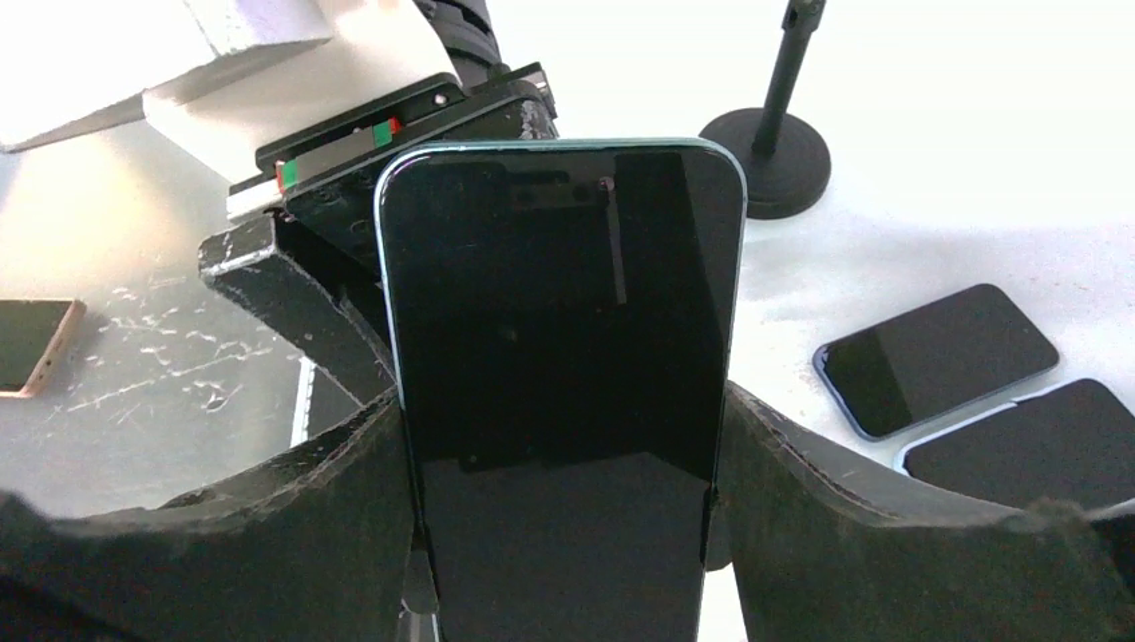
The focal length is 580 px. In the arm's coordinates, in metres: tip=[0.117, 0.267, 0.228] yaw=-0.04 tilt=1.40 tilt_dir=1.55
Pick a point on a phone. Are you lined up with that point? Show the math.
Phone: at (561, 241)
Going straight down, the gripper lands at: (569, 391)
Error right in the picture ≈ 0.003 m
Error up in the picture ≈ 0.008 m
Picture right, in the arm's axes = (cos(yaw), sin(yaw)) = (cos(-0.04), sin(-0.04)) = (0.999, -0.040)
Picture up, in the arm's axes = (-sin(yaw), cos(yaw)) = (0.040, 0.999)
Move = error right · picture right + error up · picture up = 0.003 · (0.999, -0.040) + 0.008 · (0.040, 0.999) = (0.003, 0.008) m
Goal = tip + move = (0.117, 0.267) + (0.003, 0.008) = (0.120, 0.275) m
Distance to move = √(0.003² + 0.008²) = 0.009 m
Lined up (within 0.02 m)? 0.009 < 0.02, so yes
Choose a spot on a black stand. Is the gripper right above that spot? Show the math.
Black stand: at (778, 147)
Going straight down, the gripper lands at: (569, 391)
Error right in the picture ≈ 0.151 m
Error up in the picture ≈ 0.295 m
Picture right, in the arm's axes = (cos(yaw), sin(yaw)) = (cos(-0.04), sin(-0.04)) = (0.999, -0.040)
Picture up, in the arm's axes = (-sin(yaw), cos(yaw)) = (0.040, 0.999)
Move = error right · picture right + error up · picture up = 0.151 · (0.999, -0.040) + 0.295 · (0.040, 0.999) = (0.163, 0.289) m
Goal = tip + move = (0.117, 0.267) + (0.163, 0.289) = (0.280, 0.556) m
Distance to move = √(0.163² + 0.289²) = 0.332 m
Lined up (within 0.02 m)? 0.332 ≥ 0.02, so no
